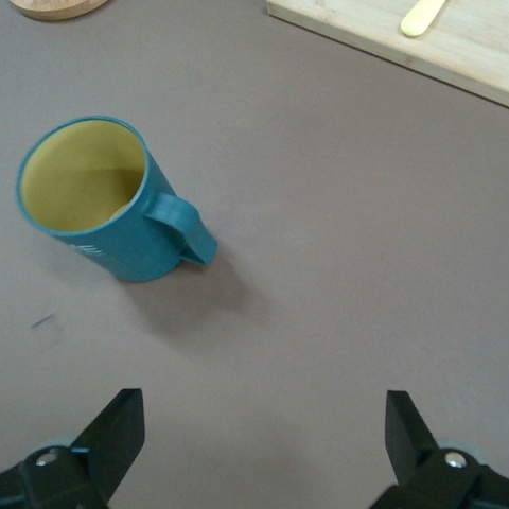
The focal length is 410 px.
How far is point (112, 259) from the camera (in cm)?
26.7
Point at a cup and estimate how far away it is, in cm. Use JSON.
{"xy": [92, 188], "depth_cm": 29.8}
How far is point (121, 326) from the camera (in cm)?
30.7
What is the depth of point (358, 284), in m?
0.30
